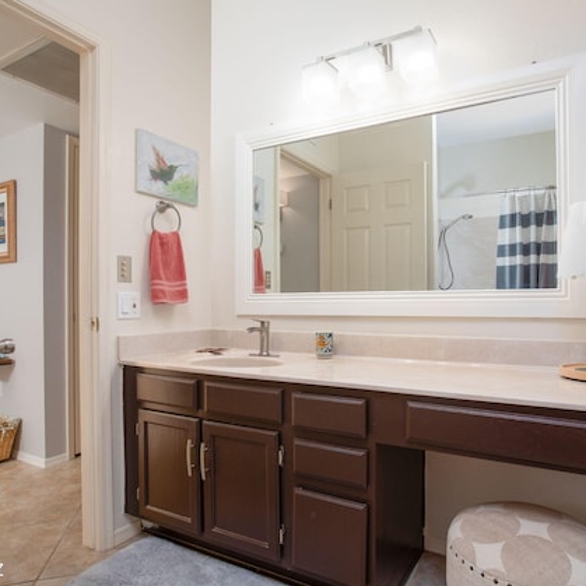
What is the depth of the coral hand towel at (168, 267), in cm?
200.0
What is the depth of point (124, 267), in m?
1.878
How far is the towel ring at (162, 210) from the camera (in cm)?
202.5
